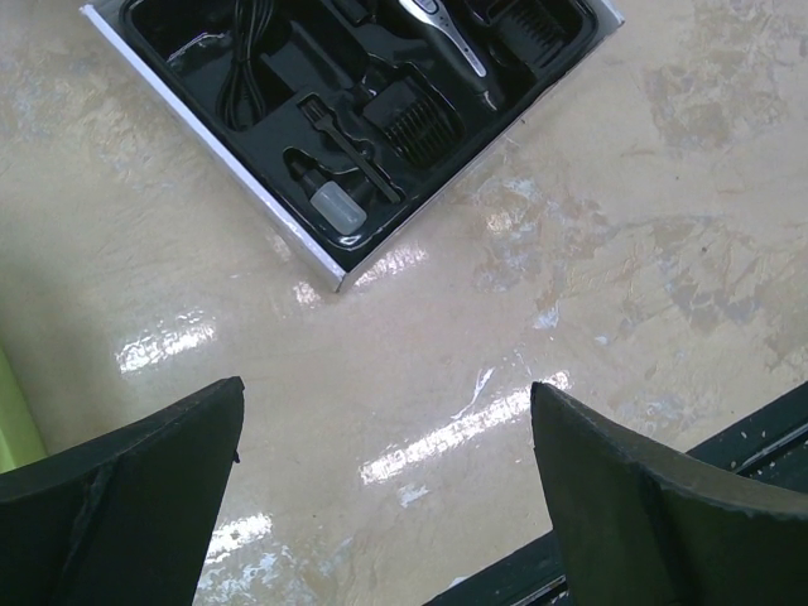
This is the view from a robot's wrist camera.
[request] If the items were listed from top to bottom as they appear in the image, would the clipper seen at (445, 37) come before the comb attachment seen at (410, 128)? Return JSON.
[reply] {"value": "yes"}
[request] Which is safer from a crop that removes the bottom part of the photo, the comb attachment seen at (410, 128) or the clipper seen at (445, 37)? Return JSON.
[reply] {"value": "the clipper"}
